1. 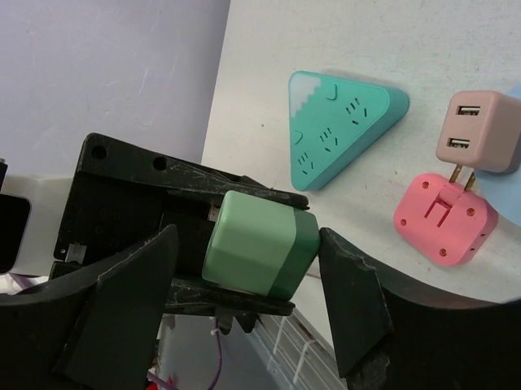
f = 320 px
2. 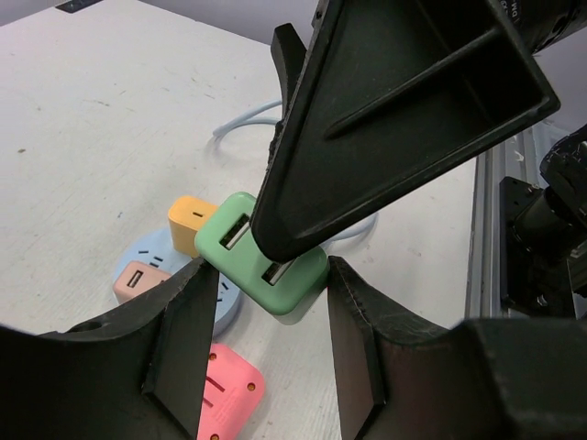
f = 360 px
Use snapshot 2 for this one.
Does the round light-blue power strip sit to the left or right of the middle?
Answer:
left
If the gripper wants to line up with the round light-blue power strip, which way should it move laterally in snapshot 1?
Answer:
right
